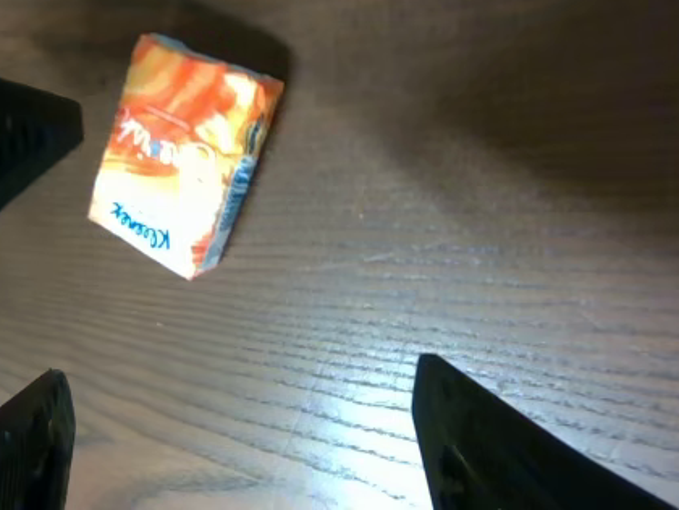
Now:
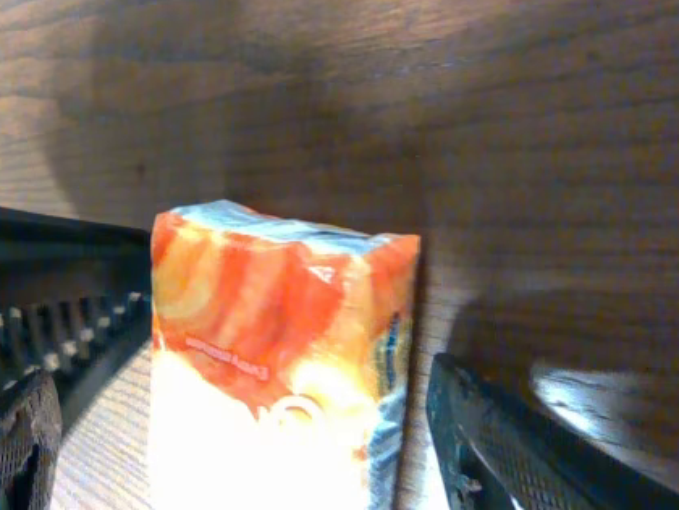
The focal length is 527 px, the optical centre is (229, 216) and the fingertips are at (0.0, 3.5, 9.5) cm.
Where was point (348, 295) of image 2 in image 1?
[243, 94]
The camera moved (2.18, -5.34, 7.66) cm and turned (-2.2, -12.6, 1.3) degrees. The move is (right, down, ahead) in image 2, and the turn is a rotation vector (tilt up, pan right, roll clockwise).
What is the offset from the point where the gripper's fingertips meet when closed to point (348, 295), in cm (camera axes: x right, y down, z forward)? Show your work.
In image 1: (243, 94)
Lens distortion: small
Without the rotation = (243, 94) rotated by (2.2, 12.6, -1.3) degrees = (359, 67)
Shift in y = 67 - 295 = -228 px
Pixels from centre = 67 - 216 = -149 px
Depth = (focal length × move down - pixels from centre × move ahead) / shift = (527 × (-5.34) - (-149) × 7.66) / (-228) = (-2814.18 - (-1141.34)) / (-228) = -1672.84 / (-228) = 7.3 cm
Right of the camera = (x - centre x) × depth / focal length = (348 - 229) × 7.3 / 527 = 1.6 cm
Down from the camera = (y - centre y) × depth / focal length = (295 - 216) × 7.3 / 527 = 1.1 cm
Offset = (right, down, depth) - fingertips = (1.6, 1.1, 7.3) - (0.0, 3.5, 9.5) = (1.6, -2.4, -2.2) cm
Between the fingers? no
